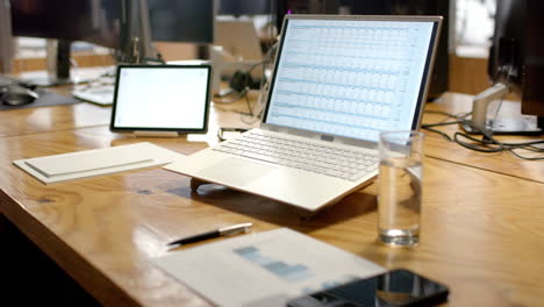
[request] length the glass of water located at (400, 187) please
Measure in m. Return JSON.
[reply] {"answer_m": 0.16}
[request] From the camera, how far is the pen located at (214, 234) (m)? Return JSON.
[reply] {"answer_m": 1.30}
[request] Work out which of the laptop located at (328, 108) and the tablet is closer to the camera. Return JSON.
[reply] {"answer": "laptop"}
